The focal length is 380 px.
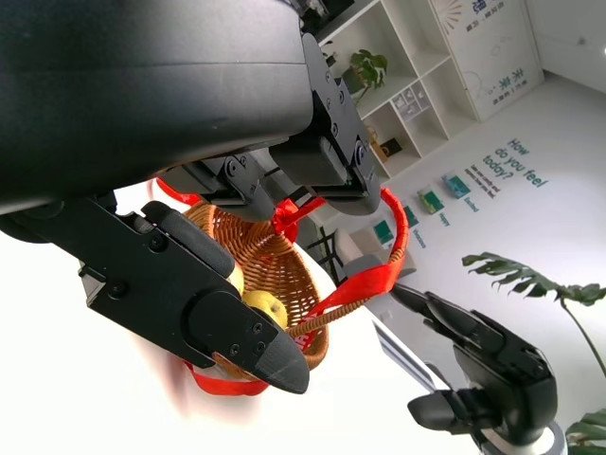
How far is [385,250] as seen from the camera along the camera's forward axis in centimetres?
352.1

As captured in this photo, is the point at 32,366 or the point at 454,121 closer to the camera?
the point at 32,366

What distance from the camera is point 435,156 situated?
3981mm

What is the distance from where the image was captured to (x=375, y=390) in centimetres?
67.0

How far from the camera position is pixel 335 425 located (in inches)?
19.15

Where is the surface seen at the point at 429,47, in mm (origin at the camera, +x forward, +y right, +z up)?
(3618, 1175, 1744)

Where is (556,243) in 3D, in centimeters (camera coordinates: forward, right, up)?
(271.6, 181.0, -11.4)

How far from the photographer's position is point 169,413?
0.286m

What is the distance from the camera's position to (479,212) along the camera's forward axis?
3.269 metres

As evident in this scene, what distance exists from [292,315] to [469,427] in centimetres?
20.6

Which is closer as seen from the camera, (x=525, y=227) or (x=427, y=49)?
(x=525, y=227)

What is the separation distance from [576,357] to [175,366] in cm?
266.2

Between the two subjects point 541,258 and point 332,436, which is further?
point 541,258

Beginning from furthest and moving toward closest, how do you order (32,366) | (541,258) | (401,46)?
(401,46) → (541,258) → (32,366)

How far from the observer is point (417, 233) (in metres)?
3.552

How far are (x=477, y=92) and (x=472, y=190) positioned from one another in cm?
102.9

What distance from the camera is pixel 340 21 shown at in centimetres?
328.1

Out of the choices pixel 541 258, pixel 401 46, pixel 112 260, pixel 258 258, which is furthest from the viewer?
pixel 401 46

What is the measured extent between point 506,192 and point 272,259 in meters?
3.300

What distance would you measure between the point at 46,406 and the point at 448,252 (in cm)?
329.5

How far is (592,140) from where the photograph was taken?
300.3 cm

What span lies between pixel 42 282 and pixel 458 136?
419.5 cm

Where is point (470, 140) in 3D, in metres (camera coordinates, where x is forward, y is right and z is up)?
(3.815, 1.652, 0.886)
